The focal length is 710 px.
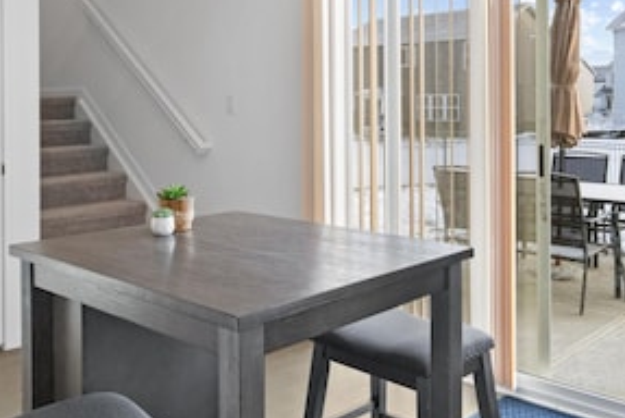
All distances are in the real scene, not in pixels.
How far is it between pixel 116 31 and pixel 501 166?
318cm

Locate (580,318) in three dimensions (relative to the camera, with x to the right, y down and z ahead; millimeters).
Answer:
(1453, 584, 3933)

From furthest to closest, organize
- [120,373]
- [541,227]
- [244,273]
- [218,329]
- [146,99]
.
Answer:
1. [146,99]
2. [541,227]
3. [120,373]
4. [244,273]
5. [218,329]

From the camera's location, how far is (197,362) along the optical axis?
2.20 m

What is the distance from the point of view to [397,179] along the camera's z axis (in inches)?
135

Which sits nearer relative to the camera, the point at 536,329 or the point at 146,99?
the point at 536,329

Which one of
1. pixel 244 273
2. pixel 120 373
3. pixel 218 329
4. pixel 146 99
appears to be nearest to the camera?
pixel 218 329

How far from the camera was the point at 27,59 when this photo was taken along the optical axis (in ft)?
12.5

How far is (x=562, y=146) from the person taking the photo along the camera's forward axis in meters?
3.55

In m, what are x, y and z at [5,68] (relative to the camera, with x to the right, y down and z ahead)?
(-1.61, -0.75, 3.72)

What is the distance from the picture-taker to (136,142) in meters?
5.00

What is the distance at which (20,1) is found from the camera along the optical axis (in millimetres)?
3732

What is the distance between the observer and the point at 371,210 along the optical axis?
352 centimetres

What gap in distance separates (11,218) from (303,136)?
5.28 feet

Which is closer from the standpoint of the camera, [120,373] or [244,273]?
[244,273]

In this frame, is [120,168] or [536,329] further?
[120,168]

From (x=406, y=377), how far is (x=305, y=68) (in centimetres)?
212

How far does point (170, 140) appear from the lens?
4713 mm

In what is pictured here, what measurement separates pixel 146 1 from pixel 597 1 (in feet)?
9.56

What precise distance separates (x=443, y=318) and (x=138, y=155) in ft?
11.8

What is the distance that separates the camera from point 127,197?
503cm

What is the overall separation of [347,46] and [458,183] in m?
0.93

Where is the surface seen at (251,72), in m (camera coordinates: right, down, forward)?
(-0.36, -0.81, 4.13)
